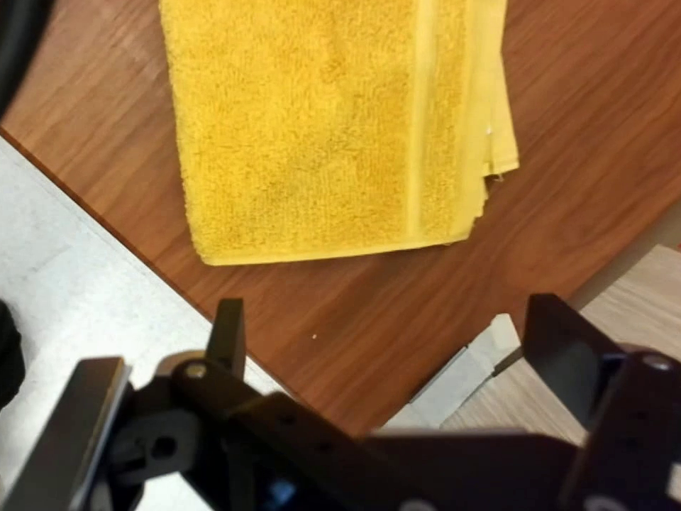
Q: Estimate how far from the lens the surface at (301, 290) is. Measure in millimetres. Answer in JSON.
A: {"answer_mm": 286}
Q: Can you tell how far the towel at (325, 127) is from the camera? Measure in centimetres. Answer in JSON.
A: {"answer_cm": 24.9}
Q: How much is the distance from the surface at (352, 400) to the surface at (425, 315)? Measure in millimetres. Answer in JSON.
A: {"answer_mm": 66}
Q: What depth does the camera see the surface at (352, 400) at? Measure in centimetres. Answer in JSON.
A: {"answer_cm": 30.5}
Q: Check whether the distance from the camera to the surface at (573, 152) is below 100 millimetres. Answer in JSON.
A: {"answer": false}
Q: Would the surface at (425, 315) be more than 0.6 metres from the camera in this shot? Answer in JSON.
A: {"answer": false}
